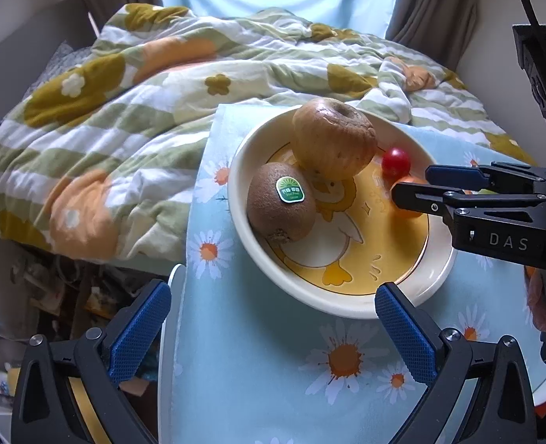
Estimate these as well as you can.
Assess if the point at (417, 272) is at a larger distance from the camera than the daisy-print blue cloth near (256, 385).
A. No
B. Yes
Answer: B
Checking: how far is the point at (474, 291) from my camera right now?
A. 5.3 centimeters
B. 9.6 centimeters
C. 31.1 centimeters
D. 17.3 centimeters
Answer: D
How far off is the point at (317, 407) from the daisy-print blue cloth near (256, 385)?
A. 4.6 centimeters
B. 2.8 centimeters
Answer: A
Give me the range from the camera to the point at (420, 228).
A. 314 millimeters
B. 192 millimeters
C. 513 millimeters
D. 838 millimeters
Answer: B
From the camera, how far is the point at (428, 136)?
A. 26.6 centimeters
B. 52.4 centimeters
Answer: A
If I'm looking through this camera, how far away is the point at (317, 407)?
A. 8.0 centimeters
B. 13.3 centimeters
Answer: B
